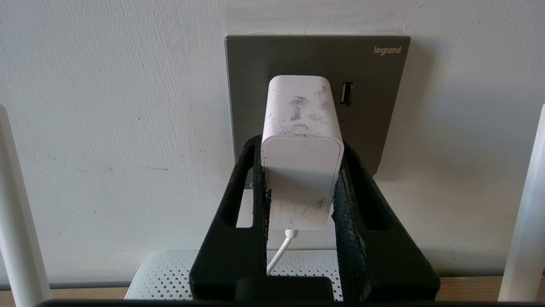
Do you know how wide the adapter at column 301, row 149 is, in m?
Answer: About 0.030 m across.
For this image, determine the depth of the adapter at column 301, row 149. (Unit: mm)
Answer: It's roughly 101 mm from the lens.
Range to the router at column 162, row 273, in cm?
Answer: About 20.2 cm from the camera.
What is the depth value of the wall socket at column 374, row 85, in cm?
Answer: The wall socket at column 374, row 85 sits about 14.4 cm away.
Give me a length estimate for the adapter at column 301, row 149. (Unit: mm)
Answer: Roughly 71 mm at its longest.
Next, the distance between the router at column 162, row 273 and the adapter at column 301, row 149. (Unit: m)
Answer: The distance is about 0.161 m.
